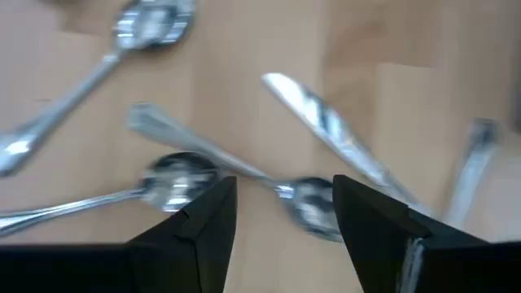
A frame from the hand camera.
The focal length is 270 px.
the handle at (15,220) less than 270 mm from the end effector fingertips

Yes.

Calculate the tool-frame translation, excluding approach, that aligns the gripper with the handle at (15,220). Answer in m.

0.170 m to the left; 0.049 m down.

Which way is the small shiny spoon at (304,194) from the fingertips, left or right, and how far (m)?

0.021 m to the right.

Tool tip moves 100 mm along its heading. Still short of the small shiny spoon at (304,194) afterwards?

No.

